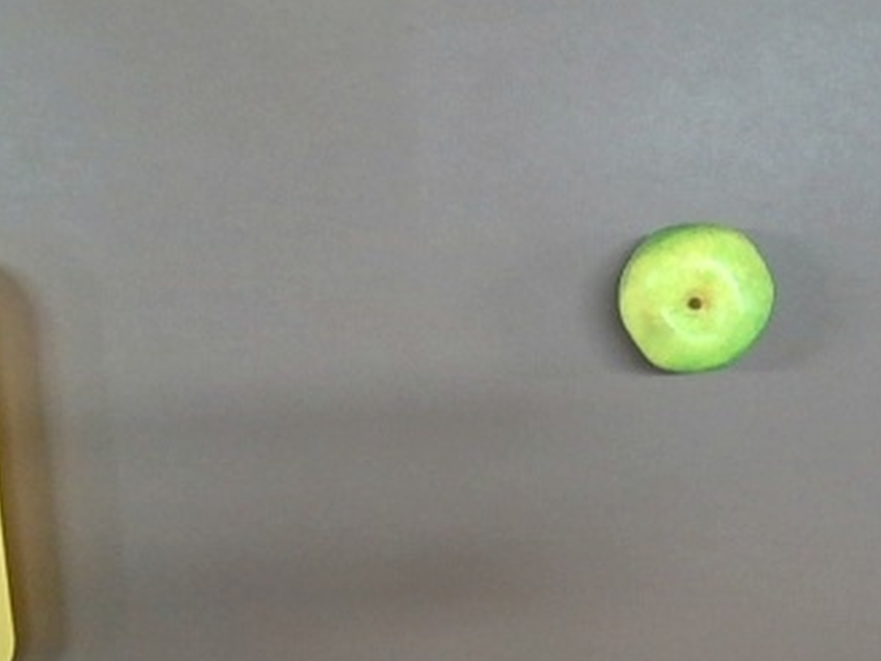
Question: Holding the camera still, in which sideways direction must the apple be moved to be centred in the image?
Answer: left

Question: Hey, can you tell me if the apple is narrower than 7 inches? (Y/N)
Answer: Y

